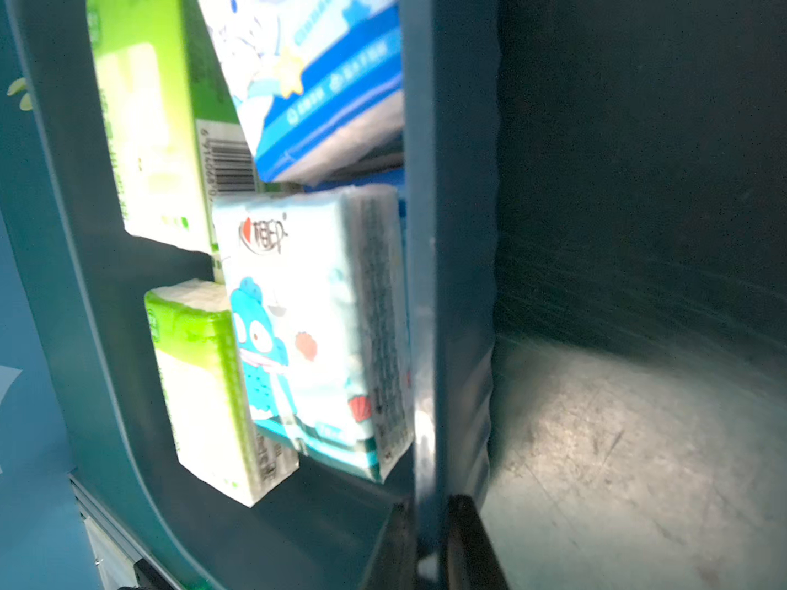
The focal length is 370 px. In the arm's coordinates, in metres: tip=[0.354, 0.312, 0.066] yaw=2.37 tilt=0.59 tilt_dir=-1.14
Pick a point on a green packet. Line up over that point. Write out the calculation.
Green packet: at (221, 446)
Spot straight below the gripper: (494, 426)
Gap right in the image ≈ -0.086 m
Gap up in the image ≈ -0.008 m
Image right, in the arm's axes = (cos(yaw), sin(yaw)) = (cos(2.37), sin(2.37)) = (-0.717, 0.697)
Image up, in the arm's axes = (-sin(yaw), cos(yaw)) = (-0.697, -0.717)
Move = gap right · image right + gap up · image up = -0.086 · (-0.717, 0.697) + (-0.008) · (-0.697, -0.717) = (0.067, -0.054) m
Target = tip + move = (0.354, 0.312) + (0.067, -0.054) = (0.421, 0.258) m
Distance to move = √(0.067² + (-0.054)²) = 0.086 m
Lined up already (within 0.02 m)? 0.086 ≥ 0.02, so no
